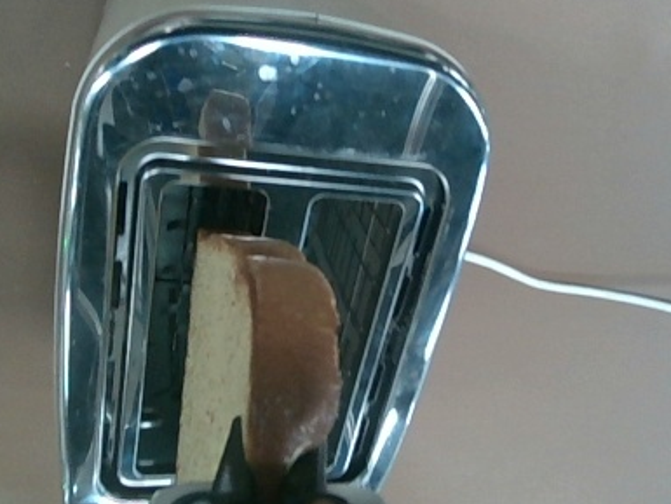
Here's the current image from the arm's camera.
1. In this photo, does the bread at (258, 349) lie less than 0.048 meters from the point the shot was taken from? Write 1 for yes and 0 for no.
0
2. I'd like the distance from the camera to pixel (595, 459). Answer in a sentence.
As far as I can tell, pixel (595, 459) is 0.665 meters from the camera.
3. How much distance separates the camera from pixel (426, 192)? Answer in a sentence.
In camera coordinates, pixel (426, 192) has a depth of 0.248 meters.
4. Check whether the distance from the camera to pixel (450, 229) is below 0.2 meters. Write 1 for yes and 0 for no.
0
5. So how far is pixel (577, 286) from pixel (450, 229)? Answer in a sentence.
Measured in 3D, the distance from pixel (577, 286) to pixel (450, 229) is 0.325 meters.
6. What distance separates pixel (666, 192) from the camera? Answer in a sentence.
As far as I can tell, pixel (666, 192) is 0.520 meters from the camera.
